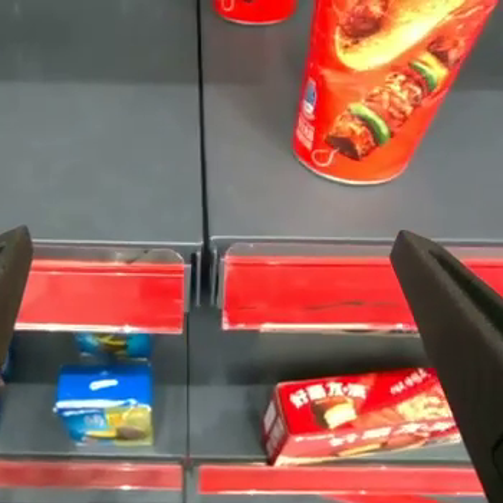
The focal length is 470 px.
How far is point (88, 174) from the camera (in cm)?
25.5
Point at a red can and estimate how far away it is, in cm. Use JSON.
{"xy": [378, 86], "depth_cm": 20.5}
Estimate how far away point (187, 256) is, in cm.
22.6
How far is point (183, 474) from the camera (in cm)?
56.0
